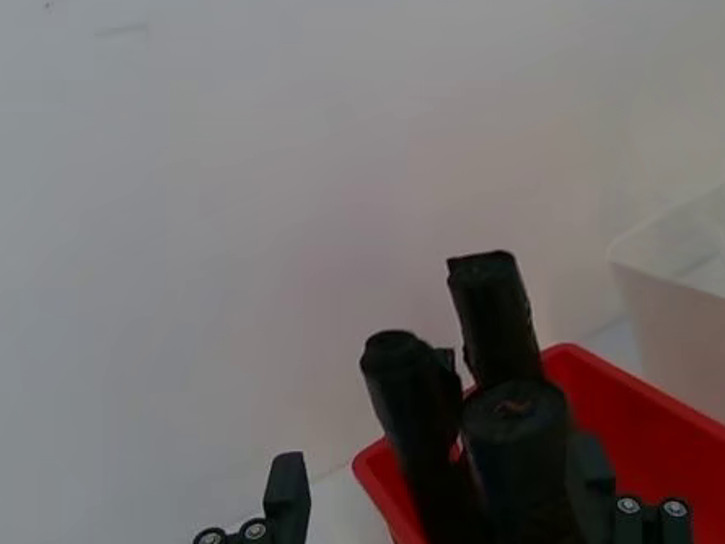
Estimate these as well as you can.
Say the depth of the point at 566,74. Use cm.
Looks like 49.8 centimetres.
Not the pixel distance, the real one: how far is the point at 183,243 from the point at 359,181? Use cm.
~12.9 centimetres
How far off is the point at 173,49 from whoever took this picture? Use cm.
About 40.4 centimetres from the camera.
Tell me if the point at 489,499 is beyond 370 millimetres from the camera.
Nope.
